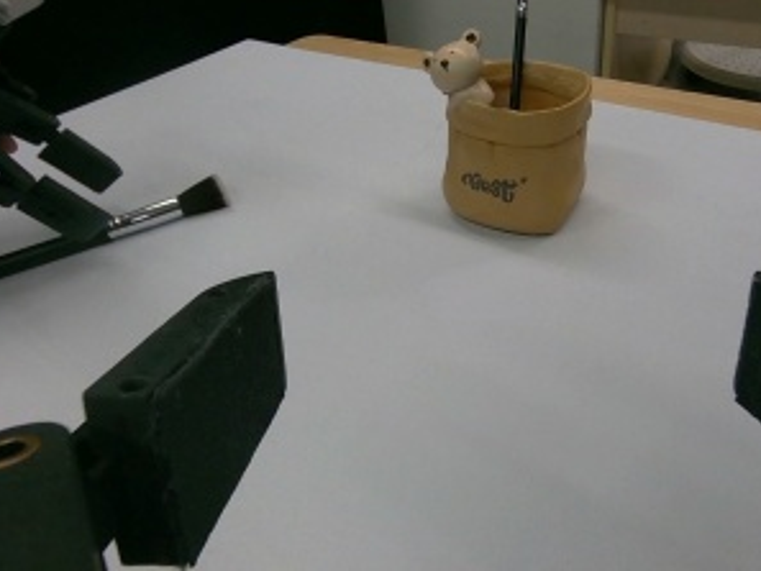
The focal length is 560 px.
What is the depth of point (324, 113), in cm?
47.9
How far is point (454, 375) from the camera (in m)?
0.246
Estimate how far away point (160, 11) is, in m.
1.313
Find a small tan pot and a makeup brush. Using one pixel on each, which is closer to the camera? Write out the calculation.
Small tan pot: at (516, 157), depth: about 28.6 cm
Makeup brush: at (198, 201), depth: about 36.4 cm
Depths: 28.6 < 36.4
Answer: small tan pot
